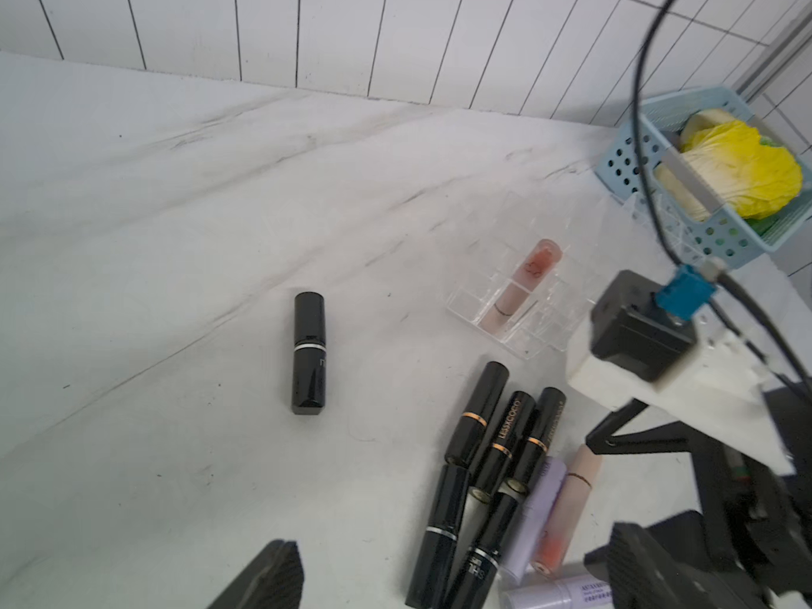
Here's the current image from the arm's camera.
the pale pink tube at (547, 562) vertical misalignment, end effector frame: down by 148 millimetres
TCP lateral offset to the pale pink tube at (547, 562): right by 72 millimetres
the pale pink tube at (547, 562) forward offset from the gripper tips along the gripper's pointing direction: 98 millimetres
